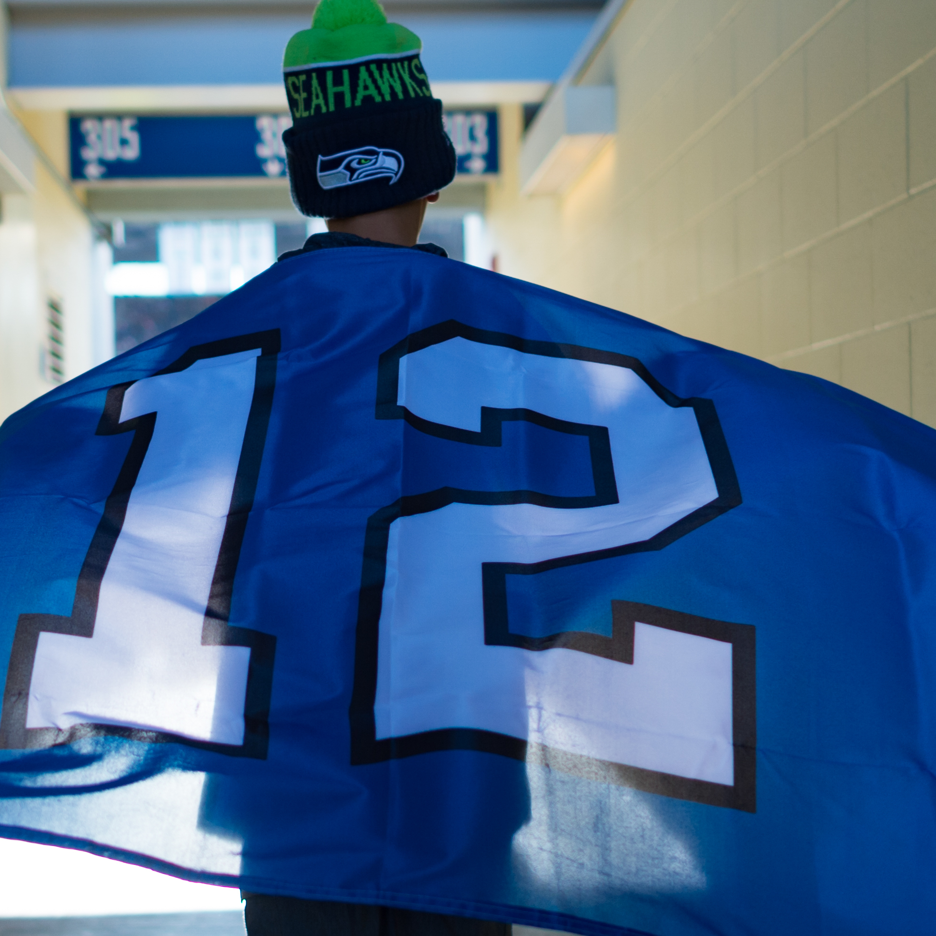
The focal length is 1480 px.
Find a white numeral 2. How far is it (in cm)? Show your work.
Location: (507, 533)
Edge pixels: (479, 332), (610, 776)
Apparent size = √((610 - 479)² + (776 - 332)²) = 463 px
Actual size ≈ 43.5 cm
Distance from the camera = focal length × actual size / apparent size = 1480 × 43.5 / 463 = 139.0 cm
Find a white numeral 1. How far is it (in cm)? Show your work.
Location: (162, 572)
Edge pixels: (111, 731), (232, 339)
Apparent size = √((232 - 111)² + (731 - 339)²) = 410 px
Actual size ≈ 39.5 cm
Distance from the camera = focal length × actual size / apparent size = 1480 × 39.5 / 410 = 142.6 cm
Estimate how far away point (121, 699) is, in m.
1.373
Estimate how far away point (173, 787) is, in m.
1.325
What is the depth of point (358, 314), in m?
1.578
